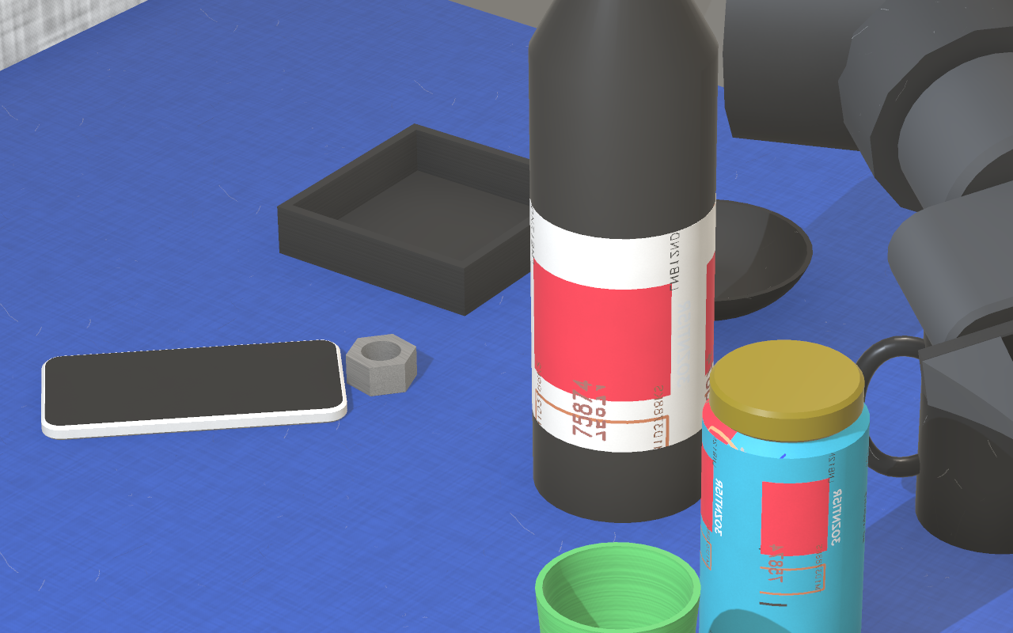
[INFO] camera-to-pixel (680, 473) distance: 1.8 meters.
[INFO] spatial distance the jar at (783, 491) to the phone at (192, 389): 0.4 meters.
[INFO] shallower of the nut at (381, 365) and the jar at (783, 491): The jar.
